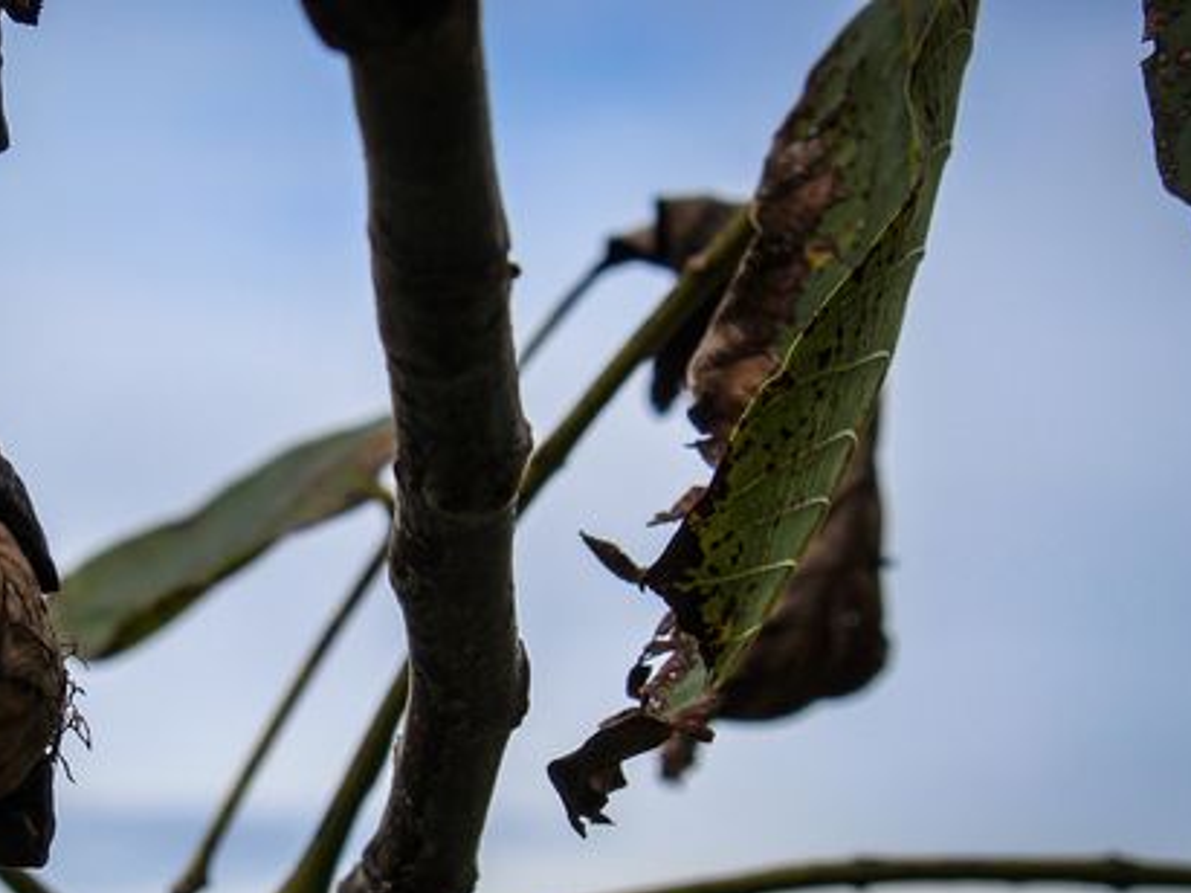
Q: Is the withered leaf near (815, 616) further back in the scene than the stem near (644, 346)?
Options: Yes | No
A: Yes
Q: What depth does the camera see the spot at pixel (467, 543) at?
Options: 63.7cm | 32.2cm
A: 32.2cm
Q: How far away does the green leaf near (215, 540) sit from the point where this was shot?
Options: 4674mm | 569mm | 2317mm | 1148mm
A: 569mm
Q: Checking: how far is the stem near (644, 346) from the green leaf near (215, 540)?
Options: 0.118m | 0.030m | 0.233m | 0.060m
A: 0.118m
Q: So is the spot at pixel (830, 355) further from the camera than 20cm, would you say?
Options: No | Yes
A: Yes
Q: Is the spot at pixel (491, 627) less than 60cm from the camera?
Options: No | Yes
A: Yes
